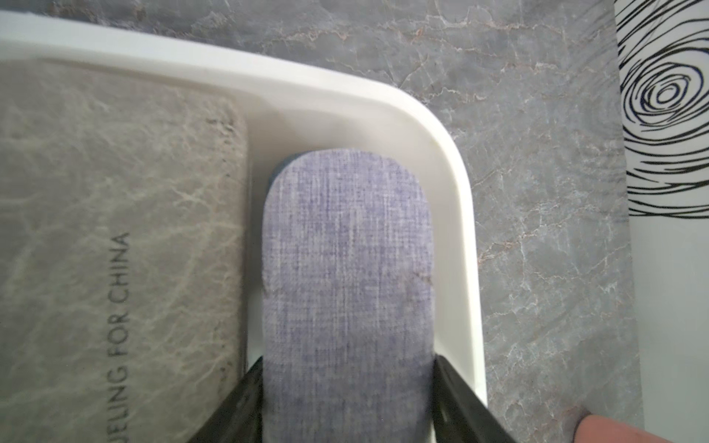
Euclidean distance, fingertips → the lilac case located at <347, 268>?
Looks like 1.6 in.
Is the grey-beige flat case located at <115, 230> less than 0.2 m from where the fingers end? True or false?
true
